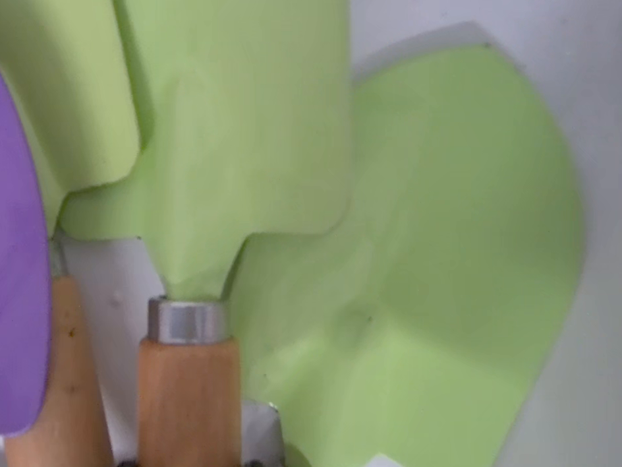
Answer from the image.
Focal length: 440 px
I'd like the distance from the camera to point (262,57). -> Point (262,57) sits about 3.5in away.
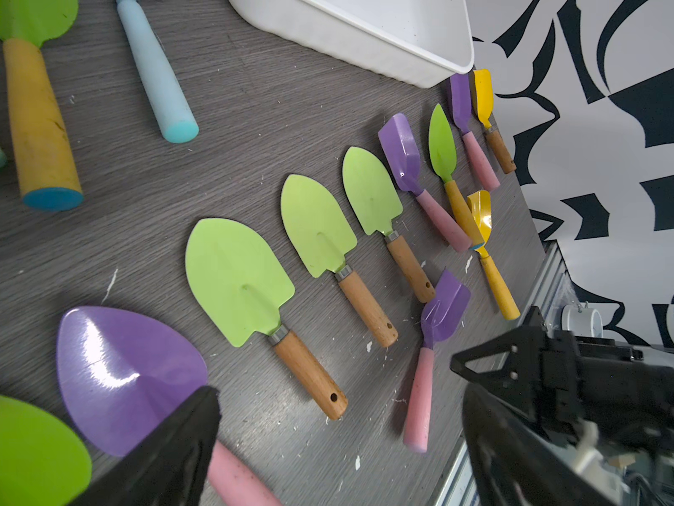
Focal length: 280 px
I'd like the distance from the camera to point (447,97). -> Point (447,97) sits about 18.8in away.
